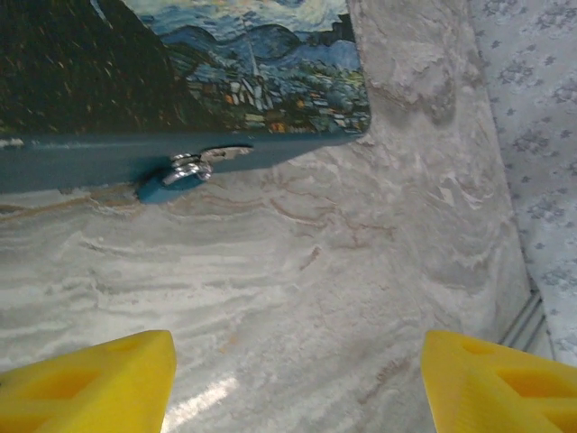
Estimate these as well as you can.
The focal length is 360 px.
- To aim at the box @ x=226, y=73, where should the TCP go, across and up or down? Reply in plain English.
- For the TCP to aim directly at the box @ x=226, y=73, the required in-plane correction is 3 cm to the left and 6 cm up.
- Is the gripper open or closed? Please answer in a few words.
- The gripper is open.
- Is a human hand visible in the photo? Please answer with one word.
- No
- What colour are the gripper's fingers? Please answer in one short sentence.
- The gripper's fingers are yellow.
